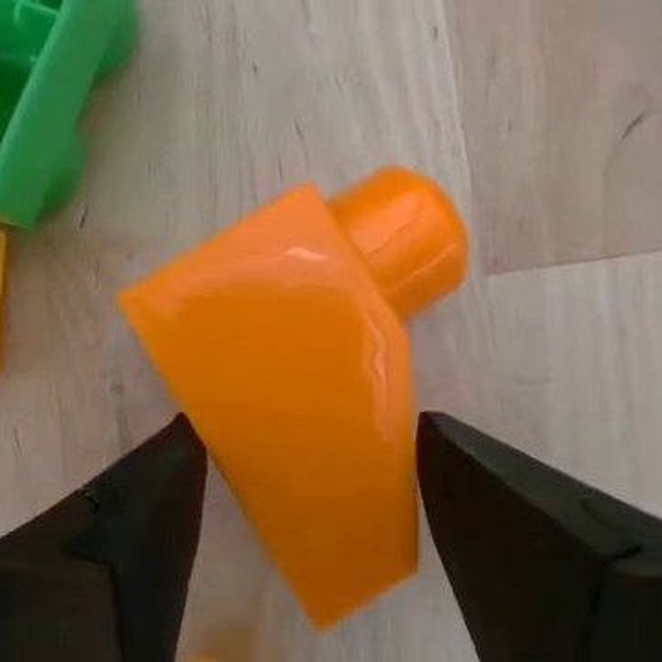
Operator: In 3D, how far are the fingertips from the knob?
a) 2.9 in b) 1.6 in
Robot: b
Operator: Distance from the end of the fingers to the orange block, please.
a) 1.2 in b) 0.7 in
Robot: b
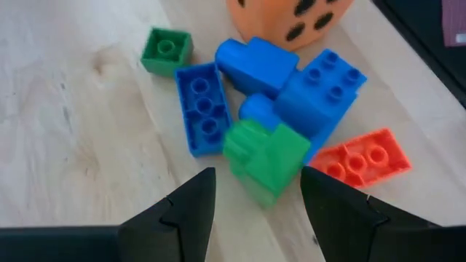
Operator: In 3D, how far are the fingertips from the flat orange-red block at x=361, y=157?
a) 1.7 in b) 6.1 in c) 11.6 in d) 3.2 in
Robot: d
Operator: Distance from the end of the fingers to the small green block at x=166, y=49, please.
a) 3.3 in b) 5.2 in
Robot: b
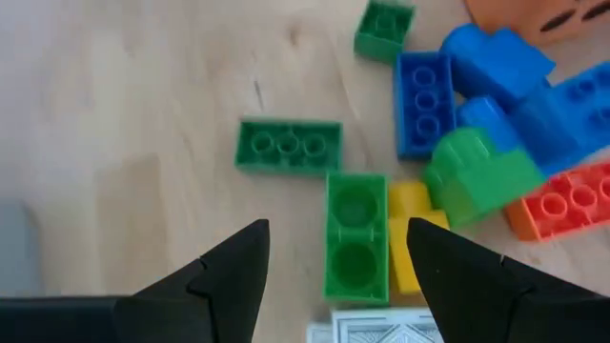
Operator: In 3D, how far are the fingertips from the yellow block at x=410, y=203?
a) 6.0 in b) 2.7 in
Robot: b
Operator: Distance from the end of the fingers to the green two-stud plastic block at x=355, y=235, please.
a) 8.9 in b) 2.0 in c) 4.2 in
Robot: b
